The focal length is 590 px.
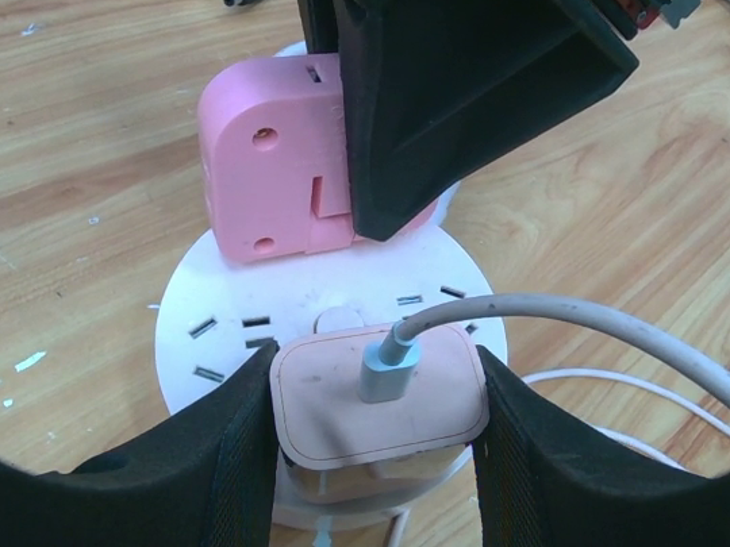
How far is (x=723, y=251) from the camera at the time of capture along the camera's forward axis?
276 millimetres

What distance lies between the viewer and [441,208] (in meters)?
0.199

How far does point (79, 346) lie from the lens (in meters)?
0.179

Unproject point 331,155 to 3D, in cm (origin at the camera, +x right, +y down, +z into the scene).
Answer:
(-0.8, -2.9, 14.4)

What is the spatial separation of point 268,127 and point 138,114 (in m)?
0.129

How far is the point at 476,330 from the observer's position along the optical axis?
0.578 ft

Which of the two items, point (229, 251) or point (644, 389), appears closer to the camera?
point (229, 251)

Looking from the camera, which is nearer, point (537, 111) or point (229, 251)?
point (537, 111)

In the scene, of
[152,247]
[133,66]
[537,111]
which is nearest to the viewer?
[537,111]

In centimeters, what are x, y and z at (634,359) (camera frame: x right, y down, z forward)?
(10.7, 3.4, 22.6)

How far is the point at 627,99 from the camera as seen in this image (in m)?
0.329

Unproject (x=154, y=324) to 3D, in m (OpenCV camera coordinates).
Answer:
(-0.067, 0.017, 0.189)

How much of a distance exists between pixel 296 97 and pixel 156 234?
0.335 feet

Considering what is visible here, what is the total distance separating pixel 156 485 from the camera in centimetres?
6.1

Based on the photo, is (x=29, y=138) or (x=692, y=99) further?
(x=692, y=99)

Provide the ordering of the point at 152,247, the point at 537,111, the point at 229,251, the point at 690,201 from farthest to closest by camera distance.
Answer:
the point at 690,201, the point at 152,247, the point at 229,251, the point at 537,111

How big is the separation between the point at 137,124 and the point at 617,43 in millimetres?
183

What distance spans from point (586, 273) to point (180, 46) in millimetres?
204

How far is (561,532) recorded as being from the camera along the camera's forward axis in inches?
2.59

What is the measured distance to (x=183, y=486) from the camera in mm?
66

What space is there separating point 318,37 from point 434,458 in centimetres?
9.8

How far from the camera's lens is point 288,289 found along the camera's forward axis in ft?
0.558

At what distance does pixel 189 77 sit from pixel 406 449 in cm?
20.5
